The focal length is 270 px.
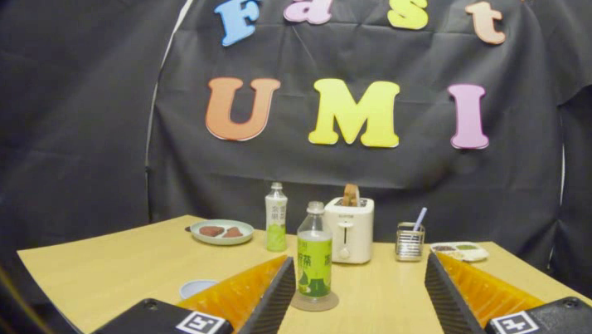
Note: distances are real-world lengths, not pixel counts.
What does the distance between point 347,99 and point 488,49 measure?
2.182 feet

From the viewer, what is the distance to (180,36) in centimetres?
114.9

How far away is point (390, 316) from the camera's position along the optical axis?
361 millimetres

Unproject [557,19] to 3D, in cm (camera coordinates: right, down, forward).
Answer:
(103.9, -72.5, 51.4)

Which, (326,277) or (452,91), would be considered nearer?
(326,277)

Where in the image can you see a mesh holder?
[410,243]

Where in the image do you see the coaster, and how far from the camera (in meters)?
[314,302], 0.419 meters

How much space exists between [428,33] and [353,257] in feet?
3.317

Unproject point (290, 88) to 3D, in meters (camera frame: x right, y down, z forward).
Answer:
(-0.031, -0.345, 1.003)

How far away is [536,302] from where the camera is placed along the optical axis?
57 millimetres

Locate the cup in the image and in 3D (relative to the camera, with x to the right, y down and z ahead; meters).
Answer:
(196, 287), at (-0.156, 0.194, 0.328)

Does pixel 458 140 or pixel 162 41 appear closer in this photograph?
pixel 458 140

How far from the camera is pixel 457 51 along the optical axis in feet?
2.708

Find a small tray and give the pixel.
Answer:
(459, 251)

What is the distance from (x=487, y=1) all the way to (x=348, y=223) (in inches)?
51.31

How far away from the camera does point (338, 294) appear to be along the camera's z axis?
17.97 inches

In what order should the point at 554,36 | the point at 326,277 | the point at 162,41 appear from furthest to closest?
the point at 162,41 → the point at 554,36 → the point at 326,277

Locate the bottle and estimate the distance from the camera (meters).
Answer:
[314, 258], 0.422 meters

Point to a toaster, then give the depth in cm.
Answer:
[350, 229], 61.9 cm

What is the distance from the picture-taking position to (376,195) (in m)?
0.905

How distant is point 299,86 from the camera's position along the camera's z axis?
997mm

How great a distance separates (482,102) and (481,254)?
648mm

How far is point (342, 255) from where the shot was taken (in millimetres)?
616
